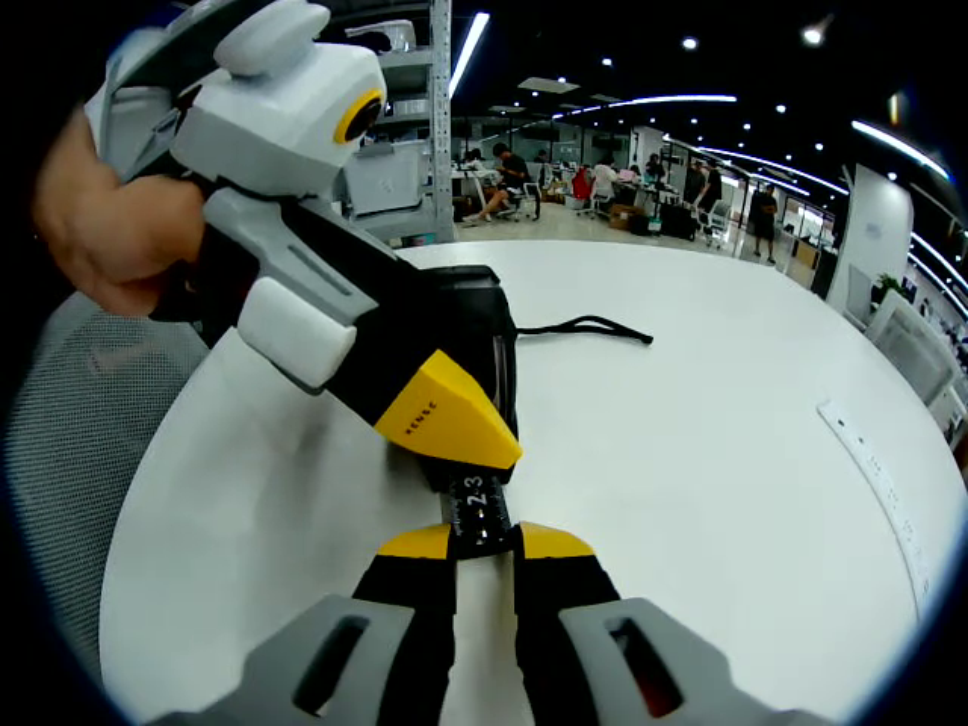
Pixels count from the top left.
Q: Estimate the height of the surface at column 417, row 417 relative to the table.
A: Its height is 6.0 cm.
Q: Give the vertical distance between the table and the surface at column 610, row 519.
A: It's 0.0 cm up.
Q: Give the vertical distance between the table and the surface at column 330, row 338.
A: It's 8.8 cm up.
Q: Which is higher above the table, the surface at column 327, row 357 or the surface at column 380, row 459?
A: It's the surface at column 327, row 357.
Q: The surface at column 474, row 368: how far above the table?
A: It's 6.1 cm up.
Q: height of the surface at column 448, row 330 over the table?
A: Its height is 7.4 cm.
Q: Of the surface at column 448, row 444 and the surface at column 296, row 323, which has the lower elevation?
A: It's the surface at column 448, row 444.
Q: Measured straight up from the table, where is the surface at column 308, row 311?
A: Its height is 9.5 cm.
